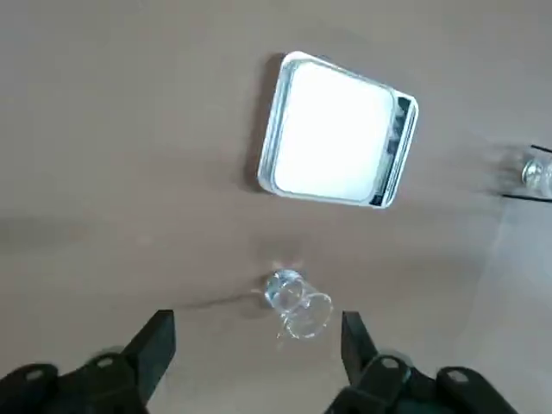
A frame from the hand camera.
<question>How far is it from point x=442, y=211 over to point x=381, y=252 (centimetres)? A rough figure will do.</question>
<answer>13 cm</answer>
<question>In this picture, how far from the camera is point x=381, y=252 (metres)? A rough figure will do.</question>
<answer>0.50 m</answer>
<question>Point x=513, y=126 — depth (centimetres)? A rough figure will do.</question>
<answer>55 cm</answer>
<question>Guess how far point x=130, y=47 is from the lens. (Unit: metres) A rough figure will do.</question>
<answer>0.29 m</answer>
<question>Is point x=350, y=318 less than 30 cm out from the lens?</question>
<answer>yes</answer>
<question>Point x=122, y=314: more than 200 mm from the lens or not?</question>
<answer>yes</answer>
